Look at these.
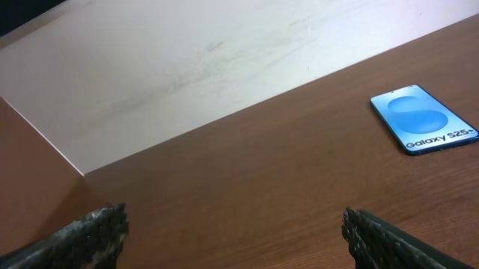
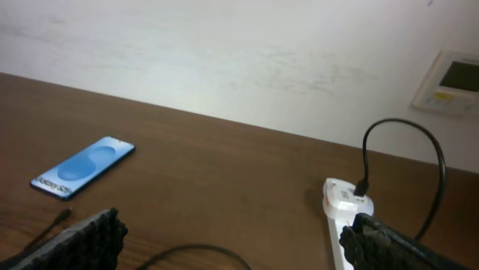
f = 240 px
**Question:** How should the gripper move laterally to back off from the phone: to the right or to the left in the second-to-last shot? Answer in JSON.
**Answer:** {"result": "left"}

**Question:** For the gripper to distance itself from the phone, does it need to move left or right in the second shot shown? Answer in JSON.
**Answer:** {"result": "right"}

